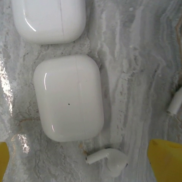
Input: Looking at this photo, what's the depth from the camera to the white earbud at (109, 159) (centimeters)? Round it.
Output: 12 cm
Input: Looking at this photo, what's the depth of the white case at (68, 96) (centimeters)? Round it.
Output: 10 cm
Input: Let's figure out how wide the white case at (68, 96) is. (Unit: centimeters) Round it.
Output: 4 cm
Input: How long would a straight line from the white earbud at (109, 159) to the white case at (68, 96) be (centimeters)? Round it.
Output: 6 cm
